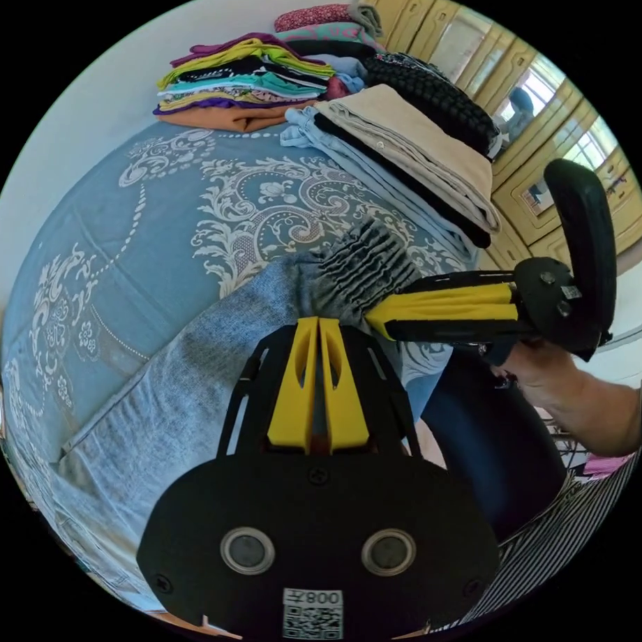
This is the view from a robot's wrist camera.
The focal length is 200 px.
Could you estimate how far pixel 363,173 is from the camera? Pixel 363,173 sits about 33.9 centimeters away.
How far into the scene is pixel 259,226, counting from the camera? Somewhere near 28.3 centimeters.
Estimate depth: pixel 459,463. Around 27.0 centimeters.
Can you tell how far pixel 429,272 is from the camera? Approximately 31.5 centimeters.
